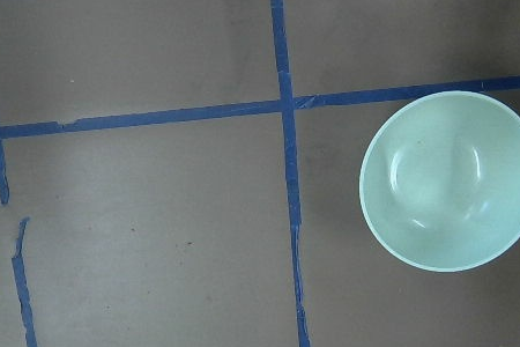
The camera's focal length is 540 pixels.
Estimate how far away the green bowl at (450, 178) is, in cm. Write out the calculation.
Actual size ≈ 13.7 cm
Edge pixels: (451, 91), (451, 271)
Size in pixels = 271 - 91 = 180 px
Depth = focal length · actual size / size in pixels = 540 · 13.7 / 180 = 41.1 cm
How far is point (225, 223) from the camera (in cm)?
46.3
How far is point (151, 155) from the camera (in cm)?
45.2
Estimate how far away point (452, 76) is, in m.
0.436
